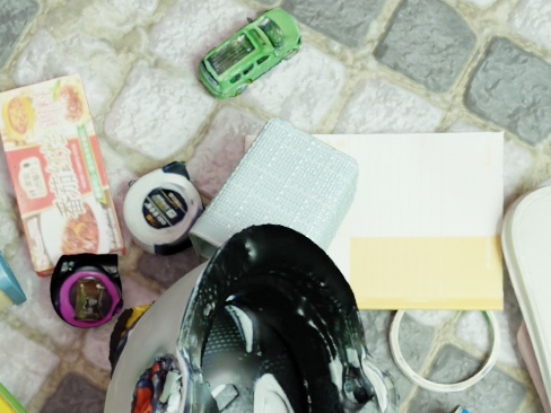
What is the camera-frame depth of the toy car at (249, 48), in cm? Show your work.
Opposite edges: (203, 86), (295, 20)
Real size parallel to the image plane ~ 9.2 cm
Apparent size = sqrt((295 - 203)**2 + (86 - 20)**2) = 113 px
Focal length ~ 1040 px
Depth = focal length * real size / apparent size = 1040 * 9.2 / 113 = 84.7 cm
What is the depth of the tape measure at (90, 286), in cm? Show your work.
Opposite edges: (85, 253), (86, 328)
Real size parallel to the image plane ~ 5.9 cm
Apparent size = sqrt((86 - 85)**2 + (328 - 253)**2) = 75 px
Depth = focal length * real size / apparent size = 1040 * 5.9 / 75 = 81.8 cm
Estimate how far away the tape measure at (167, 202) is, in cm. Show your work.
Opposite edges: (171, 161), (171, 254)
Real size parallel to the image plane ~ 7.4 cm
Apparent size = 254 - 161 = 93 px
Depth = focal length * real size / apparent size = 1040 * 7.4 / 93 = 82.8 cm
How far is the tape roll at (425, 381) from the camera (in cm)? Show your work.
Opposite edges: (388, 344), (500, 344)
Real size parallel to the image plane ~ 8.9 cm
Apparent size = 500 - 388 = 112 px
Depth = focal length * real size / apparent size = 1040 * 8.9 / 112 = 82.6 cm
